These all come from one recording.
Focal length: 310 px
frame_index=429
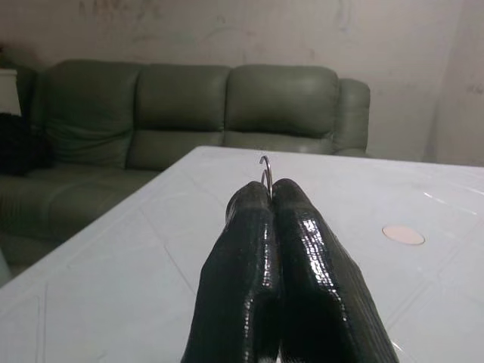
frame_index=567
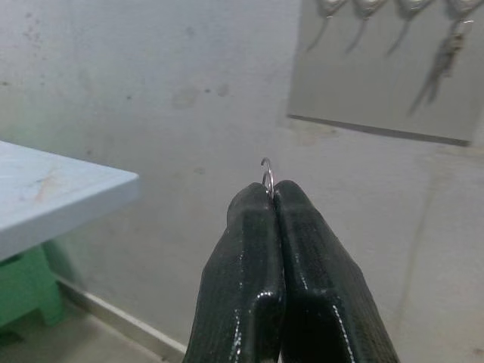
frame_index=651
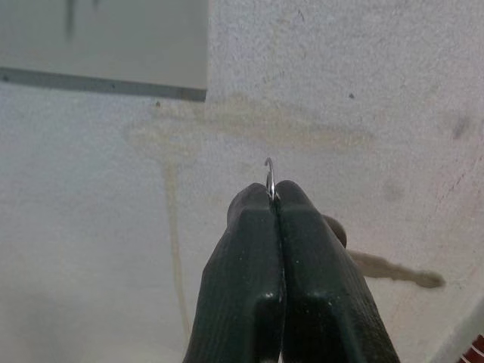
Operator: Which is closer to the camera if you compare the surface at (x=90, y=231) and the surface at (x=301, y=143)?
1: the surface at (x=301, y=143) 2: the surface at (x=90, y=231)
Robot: 1: the surface at (x=301, y=143)
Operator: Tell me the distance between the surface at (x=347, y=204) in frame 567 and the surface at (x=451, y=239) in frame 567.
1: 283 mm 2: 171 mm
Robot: 2: 171 mm
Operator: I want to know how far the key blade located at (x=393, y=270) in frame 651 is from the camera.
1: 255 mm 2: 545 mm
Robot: 1: 255 mm
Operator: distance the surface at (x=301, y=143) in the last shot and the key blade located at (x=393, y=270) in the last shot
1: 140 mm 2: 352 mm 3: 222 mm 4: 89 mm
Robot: 1: 140 mm
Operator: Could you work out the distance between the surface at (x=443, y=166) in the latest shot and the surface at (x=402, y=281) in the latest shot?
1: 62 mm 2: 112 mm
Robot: 2: 112 mm
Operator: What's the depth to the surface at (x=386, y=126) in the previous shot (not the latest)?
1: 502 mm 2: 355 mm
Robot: 1: 502 mm
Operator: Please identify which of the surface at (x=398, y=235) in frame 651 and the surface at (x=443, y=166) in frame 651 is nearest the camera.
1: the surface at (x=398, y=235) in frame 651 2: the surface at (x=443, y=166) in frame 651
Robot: 2: the surface at (x=443, y=166) in frame 651
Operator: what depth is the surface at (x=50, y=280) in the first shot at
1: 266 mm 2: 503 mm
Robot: 1: 266 mm
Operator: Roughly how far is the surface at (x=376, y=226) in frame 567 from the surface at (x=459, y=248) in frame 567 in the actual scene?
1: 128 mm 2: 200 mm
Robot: 1: 128 mm
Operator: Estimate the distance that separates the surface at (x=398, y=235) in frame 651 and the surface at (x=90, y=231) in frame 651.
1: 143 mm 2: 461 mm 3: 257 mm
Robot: 3: 257 mm
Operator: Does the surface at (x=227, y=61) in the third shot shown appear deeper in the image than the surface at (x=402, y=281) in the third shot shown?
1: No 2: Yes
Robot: 1: No
